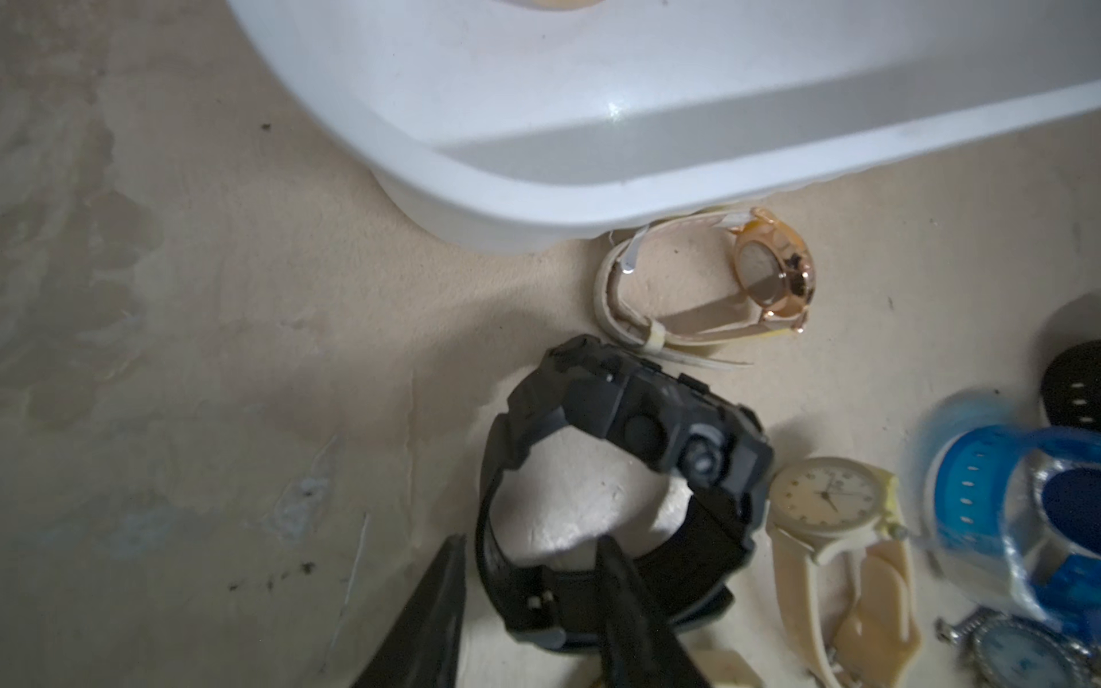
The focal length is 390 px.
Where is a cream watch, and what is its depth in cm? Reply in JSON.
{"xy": [835, 512], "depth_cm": 11.2}
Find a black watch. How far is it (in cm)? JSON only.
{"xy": [594, 388], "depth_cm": 7.8}
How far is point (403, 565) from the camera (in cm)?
10.8
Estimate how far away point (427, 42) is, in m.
0.117
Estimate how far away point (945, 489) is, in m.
0.141
